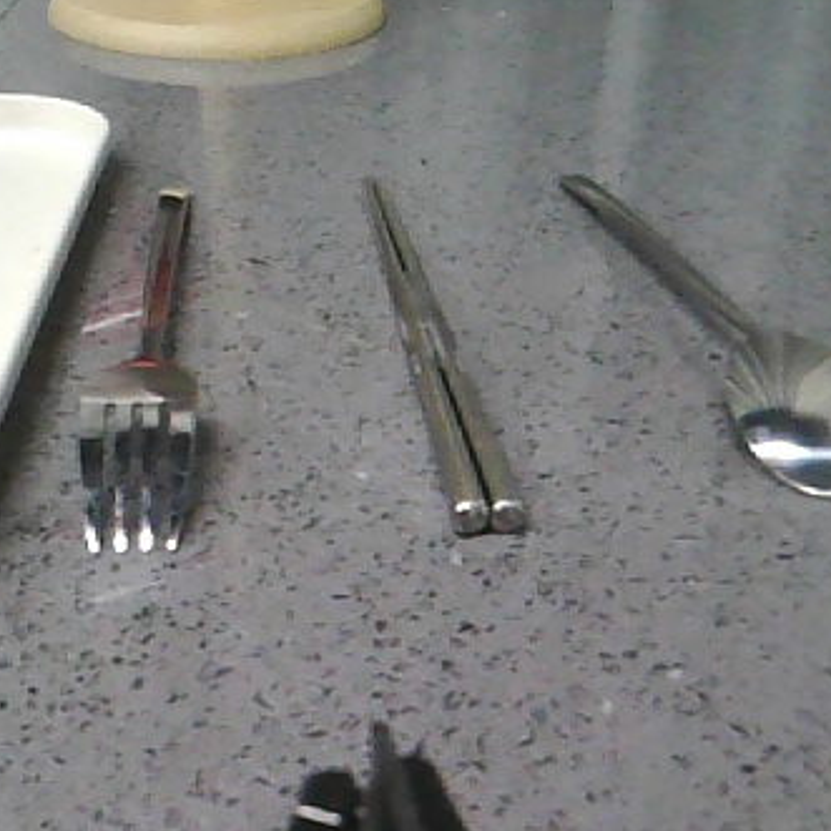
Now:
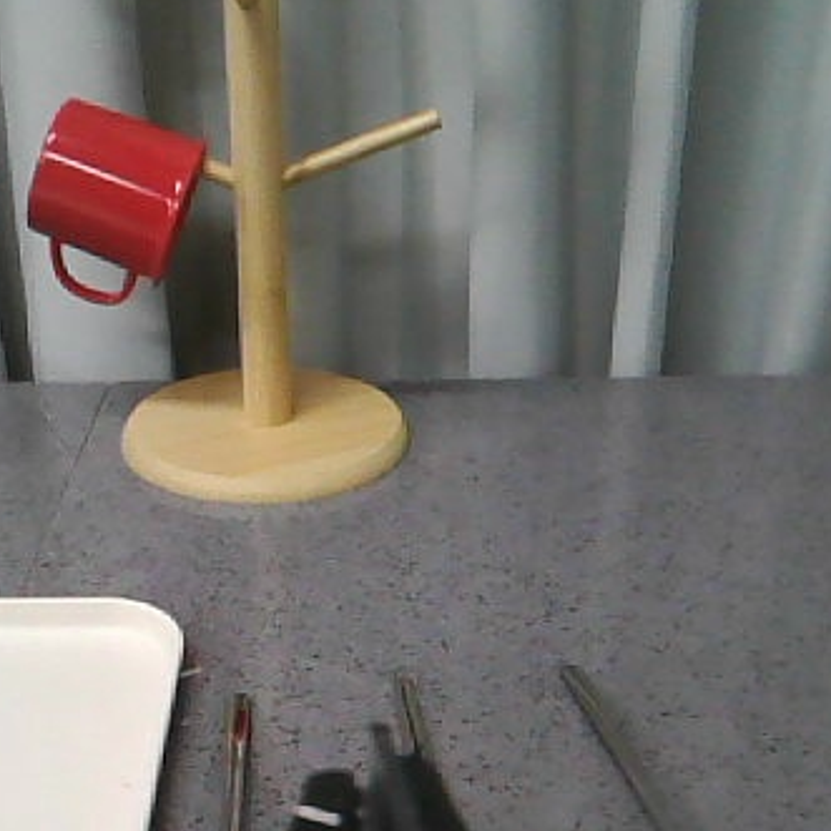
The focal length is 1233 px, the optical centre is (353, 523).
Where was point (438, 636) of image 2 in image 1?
[416, 155]
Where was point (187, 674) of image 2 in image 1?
[115, 172]
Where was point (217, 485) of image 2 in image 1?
[159, 36]
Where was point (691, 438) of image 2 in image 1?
[709, 24]
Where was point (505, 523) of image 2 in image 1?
[496, 78]
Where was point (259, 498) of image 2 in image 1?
[209, 52]
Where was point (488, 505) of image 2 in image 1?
[476, 67]
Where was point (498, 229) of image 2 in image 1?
out of view
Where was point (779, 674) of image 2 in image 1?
[816, 186]
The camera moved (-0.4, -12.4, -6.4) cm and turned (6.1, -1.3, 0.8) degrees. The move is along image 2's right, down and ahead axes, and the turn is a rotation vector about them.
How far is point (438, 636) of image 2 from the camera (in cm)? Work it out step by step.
Same point in image 1: (416, 155)
Lens distortion: small
With the camera's turn undone = (416, 155) rotated by (-6.1, 1.3, -0.8) degrees = (438, 293)
Parallax in y = 293 - 636 = -343 px
Pixels from centre = 293 - 523 = -230 px
Depth = (focal length * move down - pixels from centre * move ahead) / parallax = (1233 * (-12.4) - (-230) * (-6.4)) / (-343) = (-15289.2 - 1472) / (-343) = -16761.2 / (-343) = 48.9 cm
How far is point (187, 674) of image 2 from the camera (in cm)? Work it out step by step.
Same point in image 1: (115, 172)
Lens distortion: small
With the camera's turn undone = (115, 172) rotated by (-6.1, 1.3, -0.8) degrees = (145, 314)
Parallax in y = 314 - 674 = -360 px
Pixels from centre = 314 - 523 = -209 px
Depth = (focal length * move down - pixels from centre * move ahead) / parallax = (1233 * (-12.4) - (-209) * (-6.4)) / (-360) = (-15289.2 - 1337.6) / (-360) = -16626.8 / (-360) = 46.2 cm
